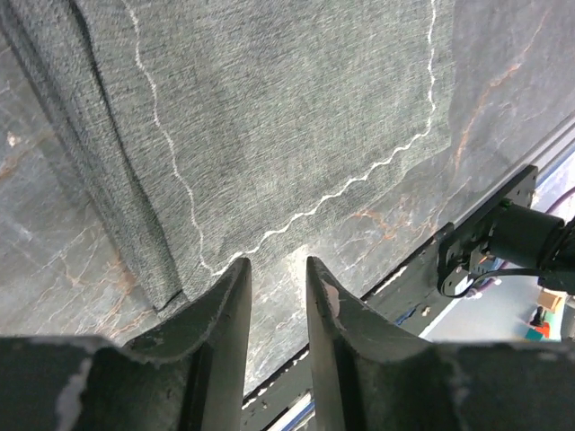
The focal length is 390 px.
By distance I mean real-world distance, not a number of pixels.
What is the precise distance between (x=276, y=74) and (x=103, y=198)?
101mm

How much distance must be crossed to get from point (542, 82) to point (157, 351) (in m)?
0.490

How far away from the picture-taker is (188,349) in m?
0.066

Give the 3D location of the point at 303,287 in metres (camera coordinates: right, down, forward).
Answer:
(0.011, 0.050, 0.269)

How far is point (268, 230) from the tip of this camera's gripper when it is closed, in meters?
0.080

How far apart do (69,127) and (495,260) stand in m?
0.472

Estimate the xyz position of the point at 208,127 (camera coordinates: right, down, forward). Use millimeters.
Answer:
(-37, -41, 180)

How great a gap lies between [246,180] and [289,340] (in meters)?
0.134

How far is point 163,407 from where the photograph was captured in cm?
4.9

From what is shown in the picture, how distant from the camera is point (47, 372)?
3.1cm

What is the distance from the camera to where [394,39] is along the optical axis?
24.2 cm

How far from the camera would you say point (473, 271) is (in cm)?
43.5

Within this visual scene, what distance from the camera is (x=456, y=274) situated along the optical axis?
1.358ft

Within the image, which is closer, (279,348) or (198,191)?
(198,191)

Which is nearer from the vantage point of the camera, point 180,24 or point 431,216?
point 180,24

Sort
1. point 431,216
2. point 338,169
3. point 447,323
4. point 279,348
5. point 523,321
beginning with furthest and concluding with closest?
point 523,321, point 447,323, point 431,216, point 279,348, point 338,169

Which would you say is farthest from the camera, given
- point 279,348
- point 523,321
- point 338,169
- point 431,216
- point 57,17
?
point 523,321

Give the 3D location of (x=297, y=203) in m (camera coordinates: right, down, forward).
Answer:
(0.006, -0.007, 0.235)

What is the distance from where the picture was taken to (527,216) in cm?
40.6

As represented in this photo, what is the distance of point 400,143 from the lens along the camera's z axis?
0.912 ft

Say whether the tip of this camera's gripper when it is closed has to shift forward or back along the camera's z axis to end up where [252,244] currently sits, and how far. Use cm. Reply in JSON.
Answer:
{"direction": "forward", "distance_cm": 7.4}

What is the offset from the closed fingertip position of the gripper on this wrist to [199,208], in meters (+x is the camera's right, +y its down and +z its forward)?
(-0.040, -0.022, 0.043)

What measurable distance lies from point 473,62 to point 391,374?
1.102ft

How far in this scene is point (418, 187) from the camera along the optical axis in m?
0.322

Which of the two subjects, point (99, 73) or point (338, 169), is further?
point (338, 169)

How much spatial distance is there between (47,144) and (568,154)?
0.654m

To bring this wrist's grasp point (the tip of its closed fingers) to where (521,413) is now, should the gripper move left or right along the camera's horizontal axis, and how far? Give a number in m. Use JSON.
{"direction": "right", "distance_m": 0.022}
